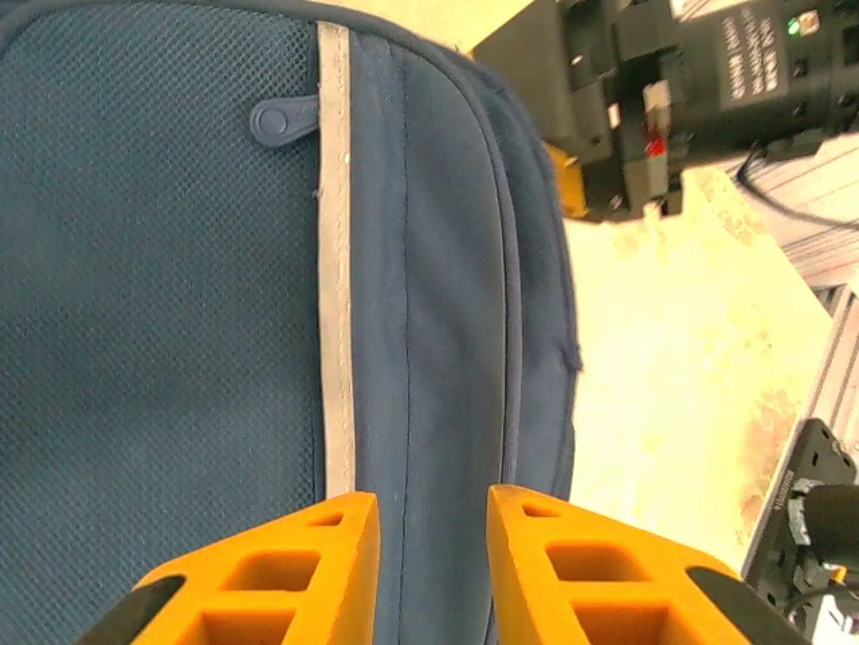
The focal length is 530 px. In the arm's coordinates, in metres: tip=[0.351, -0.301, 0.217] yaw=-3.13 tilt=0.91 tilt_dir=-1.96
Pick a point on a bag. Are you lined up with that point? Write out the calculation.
Bag: at (344, 315)
Going straight down, the gripper lands at: (250, 510)
Offset right in the picture ≈ -0.003 m
Offset up in the picture ≈ 0.052 m
Picture right, in the arm's axes = (cos(yaw), sin(yaw)) = (cos(-3.13), sin(-3.13)) = (-1.000, -0.012)
Picture up, in the arm's axes = (-sin(yaw), cos(yaw)) = (0.012, -1.000)
Move = offset right × picture right + offset up × picture up = -0.003 × (-1.000, -0.012) + 0.052 × (0.012, -1.000) = (0.004, -0.052) m
Goal = tip + move = (0.351, -0.301) + (0.004, -0.052) = (0.355, -0.353) m
Distance to move = √(0.004² + (-0.052)²) = 0.052 m
Lined up (within 0.02 m)? 0.052 ≥ 0.02, so no
